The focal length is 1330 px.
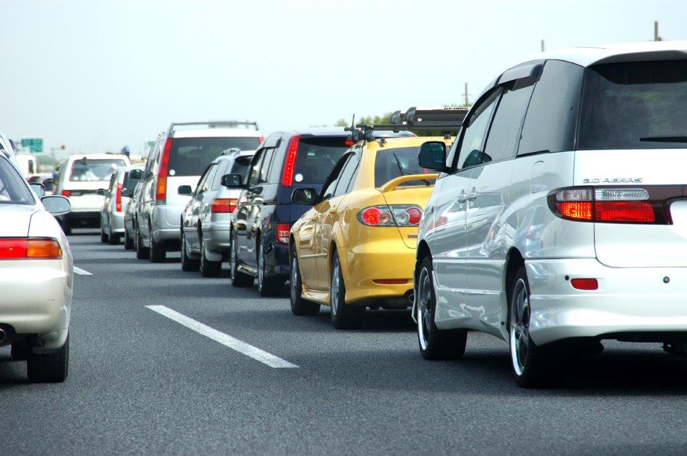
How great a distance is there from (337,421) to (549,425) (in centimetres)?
101

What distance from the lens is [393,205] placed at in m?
10.4

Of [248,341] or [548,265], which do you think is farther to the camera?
[248,341]

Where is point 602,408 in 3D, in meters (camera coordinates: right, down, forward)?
(1.31, 0.91, 6.68)

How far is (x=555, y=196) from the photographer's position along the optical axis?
6.64 m

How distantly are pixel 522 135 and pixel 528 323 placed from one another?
1.06 metres

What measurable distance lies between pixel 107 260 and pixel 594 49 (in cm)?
1763

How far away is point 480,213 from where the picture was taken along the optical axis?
7.76 metres

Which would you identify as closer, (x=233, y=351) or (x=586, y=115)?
(x=586, y=115)

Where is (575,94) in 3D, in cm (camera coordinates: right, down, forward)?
(118, -68, 675)

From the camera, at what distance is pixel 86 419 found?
21.6 feet

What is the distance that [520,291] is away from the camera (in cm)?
720

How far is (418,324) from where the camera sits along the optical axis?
923cm

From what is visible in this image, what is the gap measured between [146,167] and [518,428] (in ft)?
59.3

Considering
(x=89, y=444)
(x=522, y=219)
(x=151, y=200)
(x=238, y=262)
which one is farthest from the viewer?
(x=151, y=200)

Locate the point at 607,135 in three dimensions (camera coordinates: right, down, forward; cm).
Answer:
(132, -47, 664)

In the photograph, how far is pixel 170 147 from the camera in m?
21.0

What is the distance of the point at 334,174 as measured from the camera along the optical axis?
477 inches

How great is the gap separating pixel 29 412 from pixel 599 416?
9.45ft

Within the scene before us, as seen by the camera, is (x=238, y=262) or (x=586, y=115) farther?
(x=238, y=262)

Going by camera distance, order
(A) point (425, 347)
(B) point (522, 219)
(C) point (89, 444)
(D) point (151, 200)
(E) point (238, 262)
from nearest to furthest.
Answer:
(C) point (89, 444) < (B) point (522, 219) < (A) point (425, 347) < (E) point (238, 262) < (D) point (151, 200)

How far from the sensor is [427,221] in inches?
352

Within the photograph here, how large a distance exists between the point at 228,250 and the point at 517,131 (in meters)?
11.0
